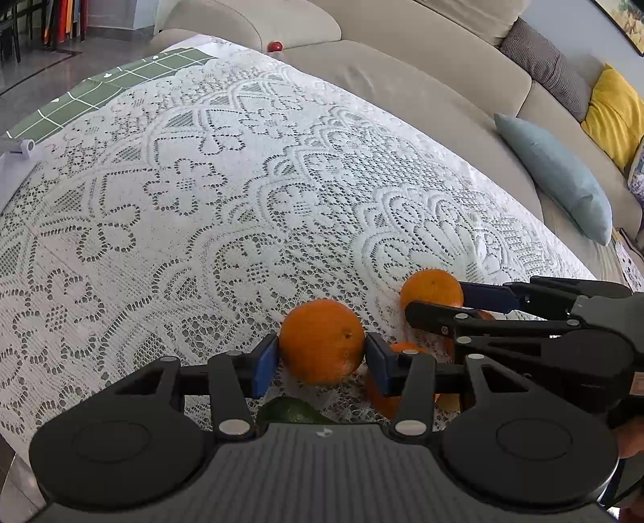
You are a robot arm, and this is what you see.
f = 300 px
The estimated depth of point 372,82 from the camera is 528 mm.
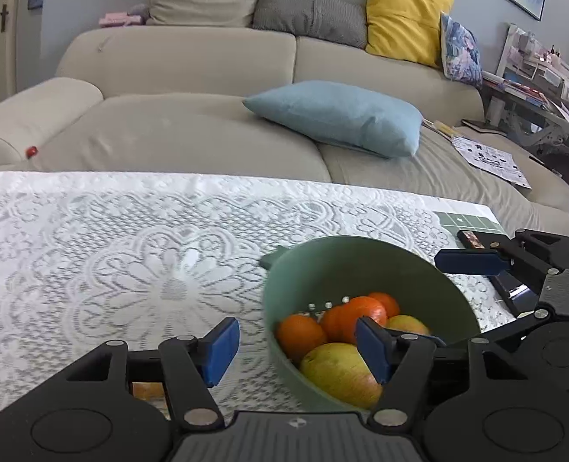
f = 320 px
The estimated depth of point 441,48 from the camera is 1190 mm.
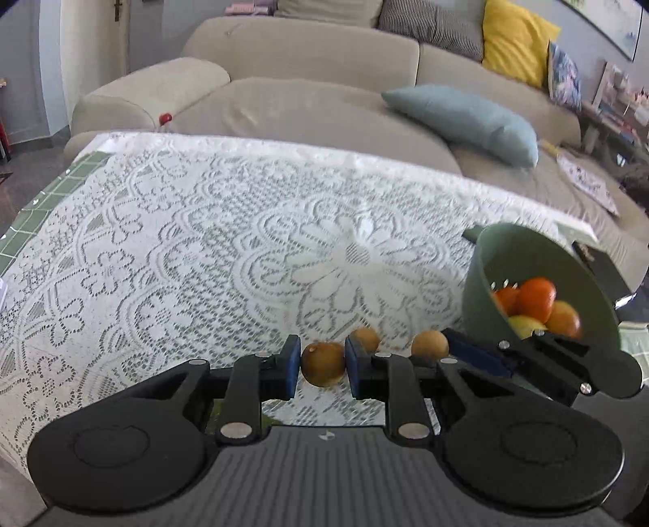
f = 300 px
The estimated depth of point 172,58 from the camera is 1073 mm.
